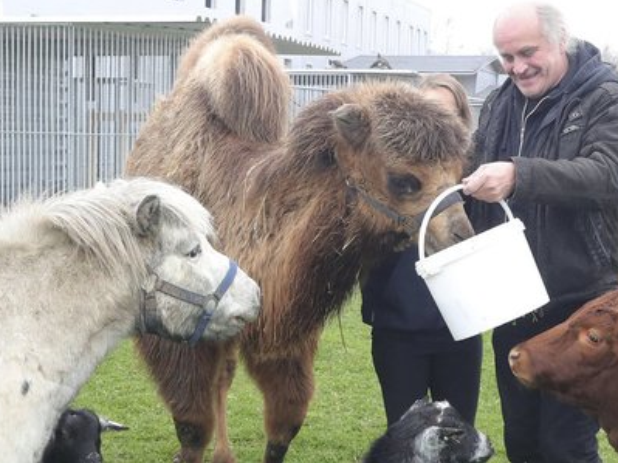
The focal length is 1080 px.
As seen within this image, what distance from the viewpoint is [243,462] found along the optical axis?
692 cm

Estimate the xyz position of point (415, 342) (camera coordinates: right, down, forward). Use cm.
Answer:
(49, 52, 512)

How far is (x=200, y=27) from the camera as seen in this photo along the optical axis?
15628 millimetres

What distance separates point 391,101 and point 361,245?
0.68 metres

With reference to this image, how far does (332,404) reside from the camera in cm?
845

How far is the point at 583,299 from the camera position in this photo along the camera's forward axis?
15.4 ft

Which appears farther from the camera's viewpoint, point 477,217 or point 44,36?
point 44,36

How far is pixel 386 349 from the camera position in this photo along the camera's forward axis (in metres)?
5.19

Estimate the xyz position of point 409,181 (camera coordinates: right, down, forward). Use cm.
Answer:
(44, -22, 495)

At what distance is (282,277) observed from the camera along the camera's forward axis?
526 centimetres

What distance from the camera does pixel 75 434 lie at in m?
4.48

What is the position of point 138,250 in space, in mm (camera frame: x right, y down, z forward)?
(-531, 57, 3320)

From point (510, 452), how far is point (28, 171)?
13685 millimetres

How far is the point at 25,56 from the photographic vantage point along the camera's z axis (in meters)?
17.3

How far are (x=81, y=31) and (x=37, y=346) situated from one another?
47.8 feet

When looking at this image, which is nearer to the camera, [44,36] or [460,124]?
[460,124]

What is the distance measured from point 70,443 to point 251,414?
3781mm

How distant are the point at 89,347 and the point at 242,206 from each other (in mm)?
2335

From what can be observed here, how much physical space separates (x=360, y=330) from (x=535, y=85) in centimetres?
728

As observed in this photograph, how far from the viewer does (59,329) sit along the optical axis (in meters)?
3.22
